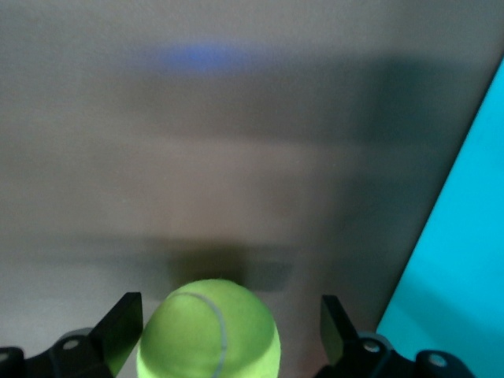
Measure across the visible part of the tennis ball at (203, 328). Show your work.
Actual span ≈ 5.8 cm
Endpoints: (145, 328), (276, 328)
Apparent span = 276 − 145 = 131 px
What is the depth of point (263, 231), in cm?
15.4
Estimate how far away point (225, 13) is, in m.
0.11
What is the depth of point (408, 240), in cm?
16.8
